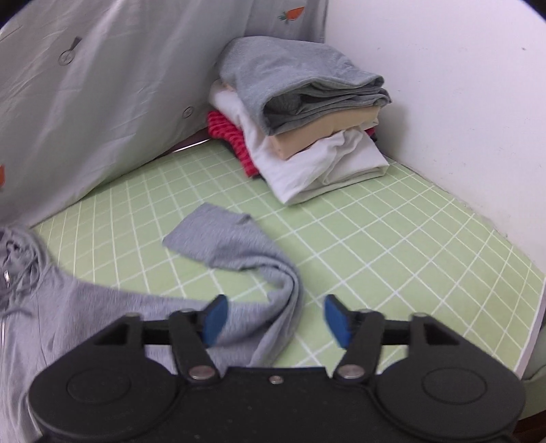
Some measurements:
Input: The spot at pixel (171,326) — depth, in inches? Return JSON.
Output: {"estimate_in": 3.1}
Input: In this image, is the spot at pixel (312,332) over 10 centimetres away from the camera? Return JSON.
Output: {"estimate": true}
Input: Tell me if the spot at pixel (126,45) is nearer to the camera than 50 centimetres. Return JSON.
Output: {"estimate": true}
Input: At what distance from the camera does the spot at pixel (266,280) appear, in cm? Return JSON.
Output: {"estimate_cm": 26.4}
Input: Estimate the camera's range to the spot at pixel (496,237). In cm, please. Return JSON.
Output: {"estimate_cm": 29.1}
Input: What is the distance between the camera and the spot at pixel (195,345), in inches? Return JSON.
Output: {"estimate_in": 2.6}
